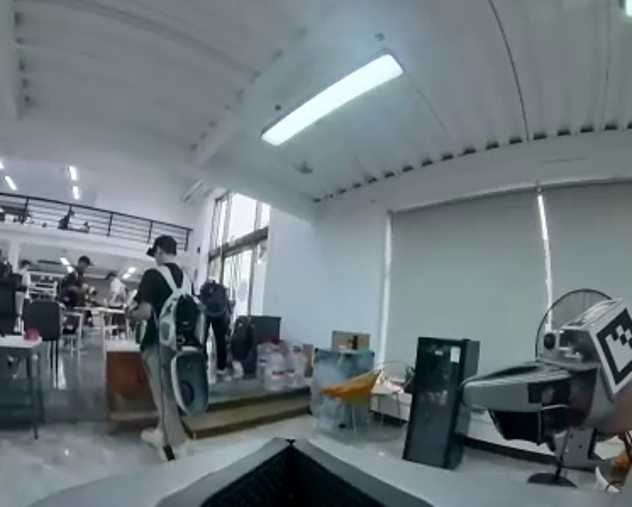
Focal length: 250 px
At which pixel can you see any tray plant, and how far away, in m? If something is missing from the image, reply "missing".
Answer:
missing
does point (x=236, y=180) exceed 1.4 metres in distance from the camera
Return a boolean.
Answer:
True
